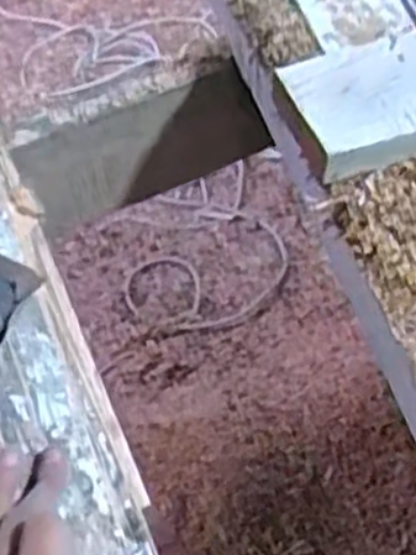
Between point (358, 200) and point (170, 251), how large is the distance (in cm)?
71.9

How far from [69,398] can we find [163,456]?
0.461 metres

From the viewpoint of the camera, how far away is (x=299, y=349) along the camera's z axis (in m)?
1.049

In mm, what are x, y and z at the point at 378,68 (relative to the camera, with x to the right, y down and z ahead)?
(101, -123, 514)

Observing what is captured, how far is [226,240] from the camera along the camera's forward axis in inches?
47.41

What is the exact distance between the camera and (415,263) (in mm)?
469

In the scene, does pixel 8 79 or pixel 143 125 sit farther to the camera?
pixel 8 79

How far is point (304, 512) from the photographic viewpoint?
81.5cm

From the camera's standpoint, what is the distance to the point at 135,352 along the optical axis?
3.519 feet

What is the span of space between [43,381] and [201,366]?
597 millimetres

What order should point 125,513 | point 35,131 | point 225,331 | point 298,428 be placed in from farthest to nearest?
point 225,331, point 298,428, point 35,131, point 125,513

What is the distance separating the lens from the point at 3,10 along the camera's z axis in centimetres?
159.6

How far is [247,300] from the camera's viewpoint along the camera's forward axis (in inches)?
44.48

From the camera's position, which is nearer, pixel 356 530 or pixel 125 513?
pixel 125 513

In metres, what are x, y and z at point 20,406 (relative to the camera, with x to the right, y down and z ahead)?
(-0.092, 0.064, 0.423)

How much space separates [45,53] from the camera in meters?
1.497

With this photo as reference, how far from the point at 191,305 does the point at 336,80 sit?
63.4 cm

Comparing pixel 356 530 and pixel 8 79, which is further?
pixel 8 79

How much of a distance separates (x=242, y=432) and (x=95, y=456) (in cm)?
48.8

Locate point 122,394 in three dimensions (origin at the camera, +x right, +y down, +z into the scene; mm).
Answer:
(-100, 139, 1005)

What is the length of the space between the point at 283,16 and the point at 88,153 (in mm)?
171

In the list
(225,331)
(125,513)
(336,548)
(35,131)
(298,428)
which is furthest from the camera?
(225,331)

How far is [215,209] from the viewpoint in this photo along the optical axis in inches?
48.64
